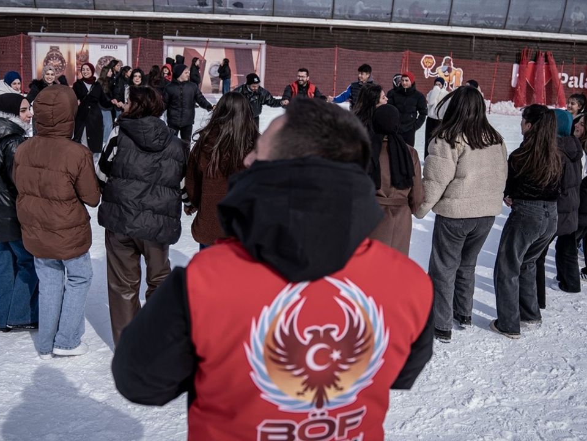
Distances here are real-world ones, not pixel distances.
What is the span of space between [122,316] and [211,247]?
2.94 metres

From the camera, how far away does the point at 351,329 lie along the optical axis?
139 cm

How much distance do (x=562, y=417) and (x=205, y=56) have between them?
19172mm

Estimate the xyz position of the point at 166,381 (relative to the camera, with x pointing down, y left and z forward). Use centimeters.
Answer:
(39, 30, 143)

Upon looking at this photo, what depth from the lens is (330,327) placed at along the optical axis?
4.51 ft

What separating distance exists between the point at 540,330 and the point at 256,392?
4262mm

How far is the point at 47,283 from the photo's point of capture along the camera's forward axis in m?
4.03

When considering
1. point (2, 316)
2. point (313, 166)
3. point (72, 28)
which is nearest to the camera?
point (313, 166)

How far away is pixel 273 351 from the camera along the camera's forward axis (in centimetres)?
136

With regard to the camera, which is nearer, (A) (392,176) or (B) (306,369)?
(B) (306,369)

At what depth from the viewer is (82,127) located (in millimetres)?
10257

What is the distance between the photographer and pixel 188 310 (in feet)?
4.26

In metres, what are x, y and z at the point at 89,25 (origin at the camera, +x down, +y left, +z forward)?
(-6.96, 7.29, 21.16)

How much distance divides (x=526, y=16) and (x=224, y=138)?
23979 millimetres

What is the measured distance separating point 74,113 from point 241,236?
2809 mm

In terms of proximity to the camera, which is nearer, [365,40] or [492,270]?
[492,270]

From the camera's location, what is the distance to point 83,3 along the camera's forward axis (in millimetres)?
21686

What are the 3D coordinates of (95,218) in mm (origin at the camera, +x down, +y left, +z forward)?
(-20, 2610, 7786)

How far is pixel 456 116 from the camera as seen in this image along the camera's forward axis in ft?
13.7

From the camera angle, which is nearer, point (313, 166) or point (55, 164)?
point (313, 166)

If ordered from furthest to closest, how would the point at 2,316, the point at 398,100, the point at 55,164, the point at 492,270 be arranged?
the point at 398,100 → the point at 492,270 → the point at 2,316 → the point at 55,164

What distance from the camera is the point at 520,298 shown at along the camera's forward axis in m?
5.10

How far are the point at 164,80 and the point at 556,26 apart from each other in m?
18.5
